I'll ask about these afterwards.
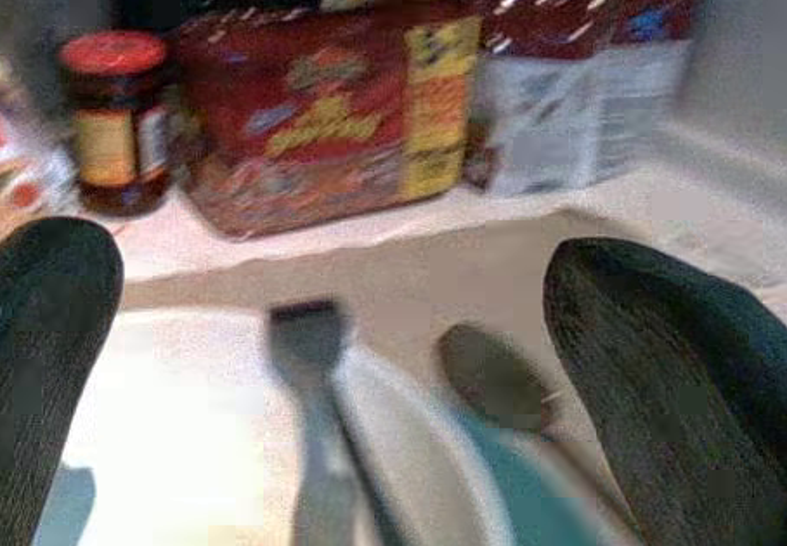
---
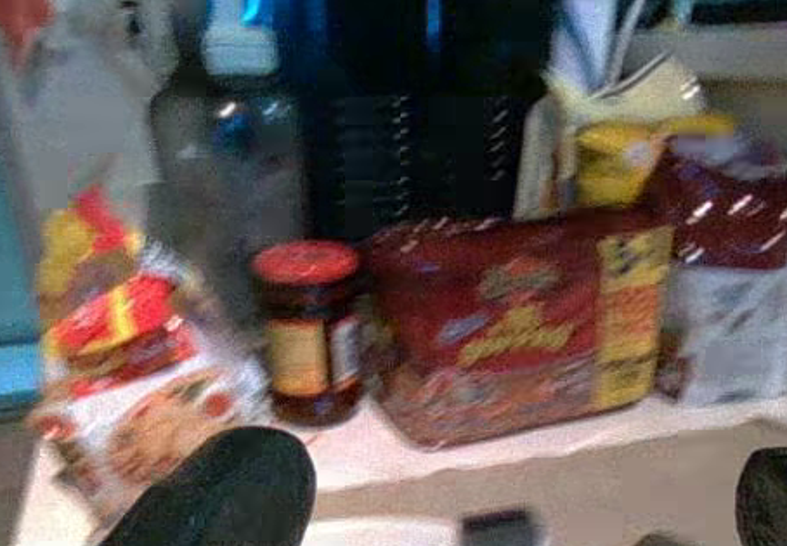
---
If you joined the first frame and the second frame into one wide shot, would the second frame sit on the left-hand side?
yes
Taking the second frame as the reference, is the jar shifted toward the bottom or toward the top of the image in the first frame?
toward the top
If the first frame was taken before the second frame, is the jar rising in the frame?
no
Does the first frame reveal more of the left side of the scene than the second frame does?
no
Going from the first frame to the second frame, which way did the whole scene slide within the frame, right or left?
right
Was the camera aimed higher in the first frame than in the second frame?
no
